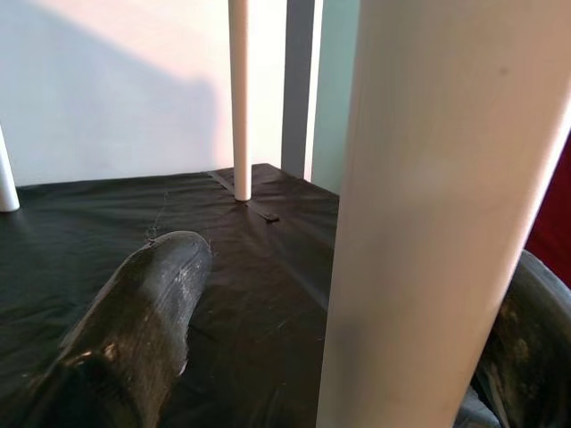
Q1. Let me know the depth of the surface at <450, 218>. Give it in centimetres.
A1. 6.1 cm

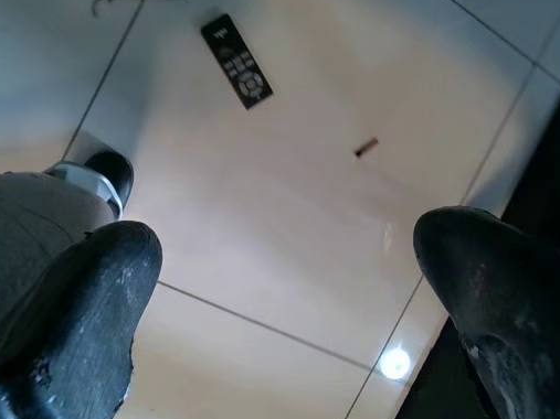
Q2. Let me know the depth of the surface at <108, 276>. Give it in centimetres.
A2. 7.1 cm

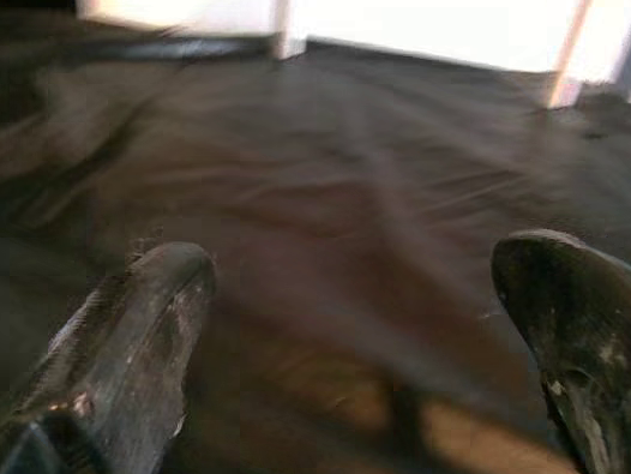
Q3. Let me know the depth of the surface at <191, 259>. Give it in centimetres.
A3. 8.7 cm

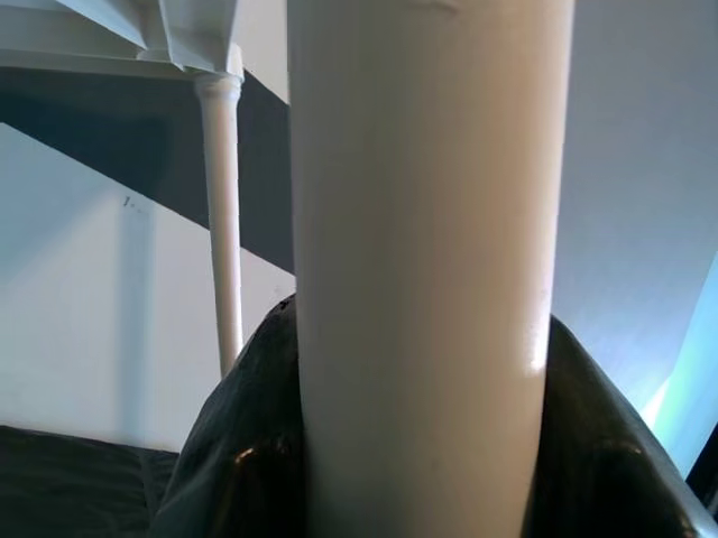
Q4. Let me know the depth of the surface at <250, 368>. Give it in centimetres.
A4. 6.8 cm

